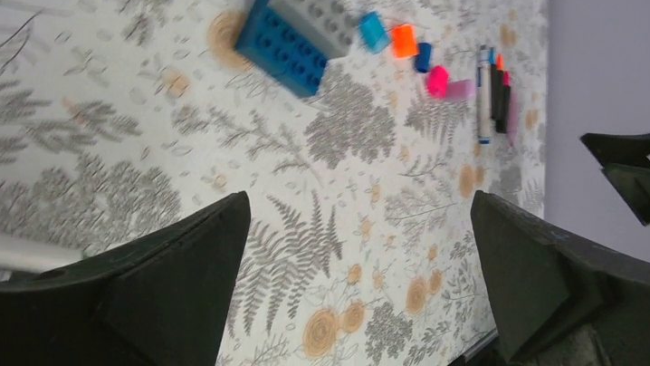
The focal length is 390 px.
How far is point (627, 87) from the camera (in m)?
0.746
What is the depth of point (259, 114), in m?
0.275
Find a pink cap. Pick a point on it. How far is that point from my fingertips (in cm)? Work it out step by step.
Where the fingertips would meet: pixel (361, 201), depth ≈ 14.9 cm
Pink cap: pixel (438, 75), depth ≈ 44.6 cm
Ahead = object depth − fingertip depth = 44.6 − 14.9 = 29.7 cm
Right of the fingertips ≈ 8.4 cm
Down from the fingertips ≈ -10.7 cm
Straight-line distance = √(ahead² + right² + down²) = √(29.7² + 8.4² + (-10.7)²) = 32.7 cm
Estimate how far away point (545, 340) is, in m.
0.090
